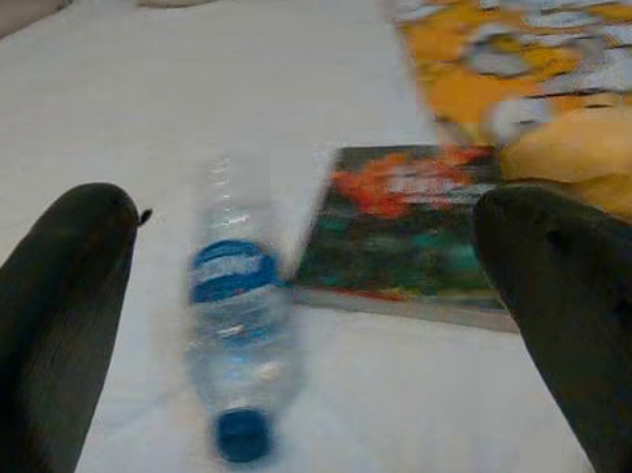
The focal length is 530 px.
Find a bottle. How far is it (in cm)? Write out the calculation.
Location: (239, 355)
Edges: (190, 314), (289, 304)
Size in pixels = √((289 − 190)² + (314 − 304)²) = 100 px
Physical size ≈ 5.6 cm
Distance = focal length × physical size / size in pixels = 530 × 5.6 / 100 = 29.7 cm
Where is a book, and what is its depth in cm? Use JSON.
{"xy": [390, 242], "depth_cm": 36.1}
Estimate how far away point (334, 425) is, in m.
0.264
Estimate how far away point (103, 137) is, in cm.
59.1
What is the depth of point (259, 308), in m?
0.288
